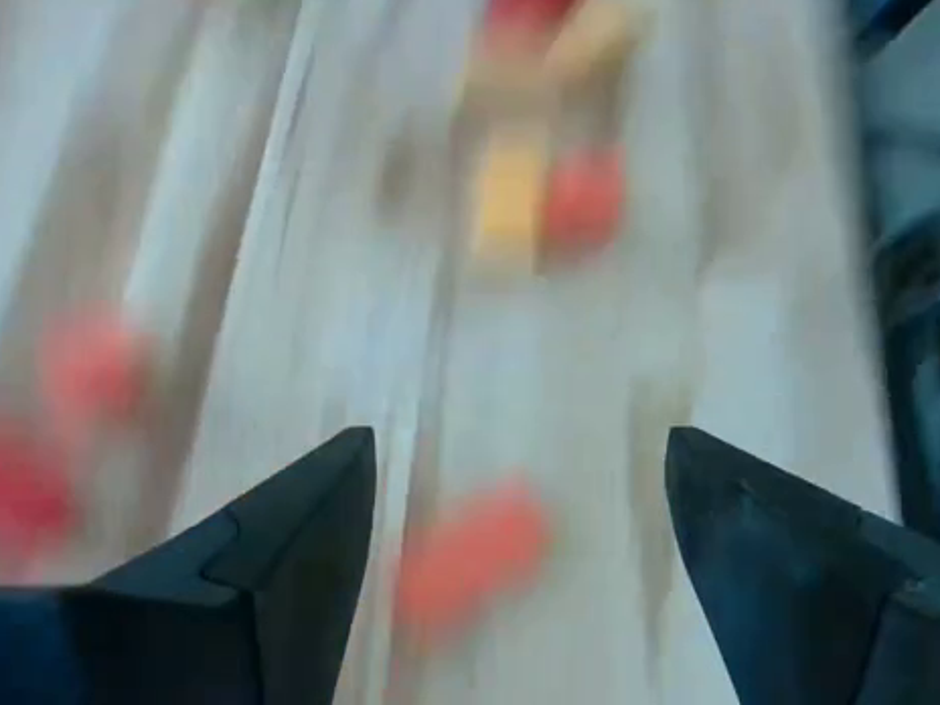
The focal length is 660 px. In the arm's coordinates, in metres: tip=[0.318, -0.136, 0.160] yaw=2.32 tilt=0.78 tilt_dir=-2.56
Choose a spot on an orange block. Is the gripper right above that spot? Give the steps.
Orange block: pixel (475, 556)
Where the gripper would land: (429, 560)
Error right in the picture ≈ 0.018 m
Error up in the picture ≈ 0.002 m
Picture right, in the arm's axes = (cos(yaw), sin(yaw)) = (cos(2.32), sin(2.32)) = (-0.681, 0.732)
Picture up, in the arm's axes = (-sin(yaw), cos(yaw)) = (-0.732, -0.681)
Move = error right * picture right + error up * picture up = 0.018 * (-0.681, 0.732) + 0.002 * (-0.732, -0.681) = (-0.014, 0.012) m
New position = tip + move = (0.318, -0.136) + (-0.014, 0.012) = (0.304, -0.124) m
Length of the move = sqrt((-0.014)^2 + 0.012^2) = 0.018 m
Lined up (within 0.02 m)? 0.018 < 0.02, so yes
